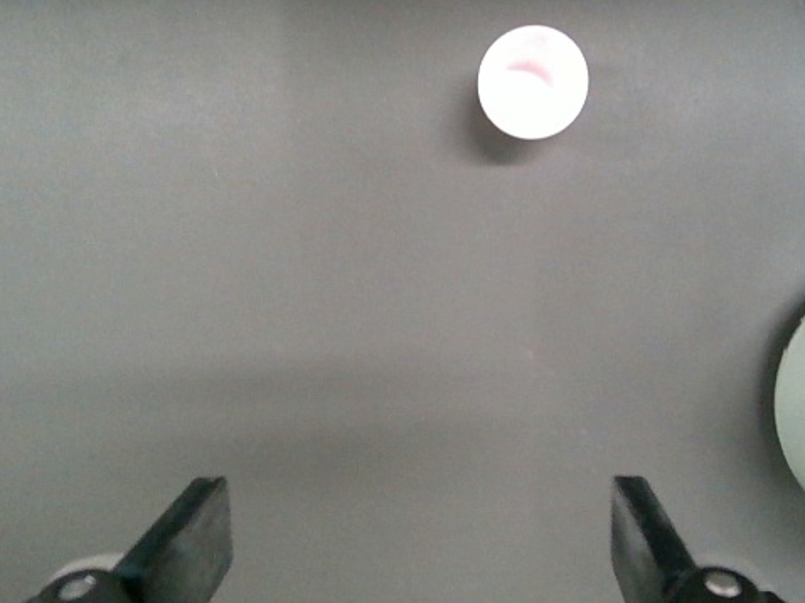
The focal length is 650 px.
Input: After a horizontal flip (left swapped with right), which half of the image would the pink cup be in, left or right?
Output: Left.
Input: Does moving the pink cup to the image centre require increasing its x-coordinate?
Output: No.
